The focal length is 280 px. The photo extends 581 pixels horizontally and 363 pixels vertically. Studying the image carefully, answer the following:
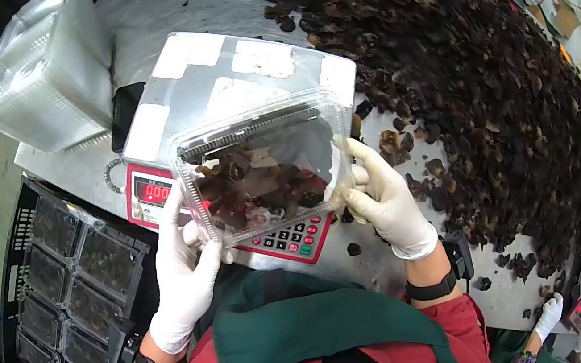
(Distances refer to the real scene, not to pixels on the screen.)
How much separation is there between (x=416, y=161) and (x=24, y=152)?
2.755ft

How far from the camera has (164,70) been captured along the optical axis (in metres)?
0.342

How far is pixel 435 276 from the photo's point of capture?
29.3 cm

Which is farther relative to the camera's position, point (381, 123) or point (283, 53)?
point (381, 123)

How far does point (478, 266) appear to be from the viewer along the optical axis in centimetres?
47.6

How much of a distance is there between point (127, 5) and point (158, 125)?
42.7cm

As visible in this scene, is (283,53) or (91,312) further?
(91,312)

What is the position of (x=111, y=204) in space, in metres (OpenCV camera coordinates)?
(-0.312, 0.038, 0.407)

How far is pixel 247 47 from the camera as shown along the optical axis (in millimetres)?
362

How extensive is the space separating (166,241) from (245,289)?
0.176 meters

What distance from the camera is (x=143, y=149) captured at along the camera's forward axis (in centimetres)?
32.0

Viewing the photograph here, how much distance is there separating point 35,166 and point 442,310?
0.783 m

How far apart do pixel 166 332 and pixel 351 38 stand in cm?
58.3

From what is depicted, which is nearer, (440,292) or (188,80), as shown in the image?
(440,292)

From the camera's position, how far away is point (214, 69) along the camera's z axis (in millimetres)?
351

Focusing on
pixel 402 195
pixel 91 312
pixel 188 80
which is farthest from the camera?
pixel 91 312

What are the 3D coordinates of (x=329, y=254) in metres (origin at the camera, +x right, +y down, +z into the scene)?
(0.066, 0.117, 0.434)

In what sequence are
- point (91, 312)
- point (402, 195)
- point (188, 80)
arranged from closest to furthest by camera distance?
1. point (402, 195)
2. point (188, 80)
3. point (91, 312)

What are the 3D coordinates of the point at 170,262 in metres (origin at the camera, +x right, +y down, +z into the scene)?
(-0.117, 0.080, 0.242)

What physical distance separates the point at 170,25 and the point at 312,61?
34.9 cm

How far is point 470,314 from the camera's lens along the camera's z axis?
28.0 centimetres

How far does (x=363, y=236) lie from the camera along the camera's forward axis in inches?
17.71

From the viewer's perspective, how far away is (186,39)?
0.355m
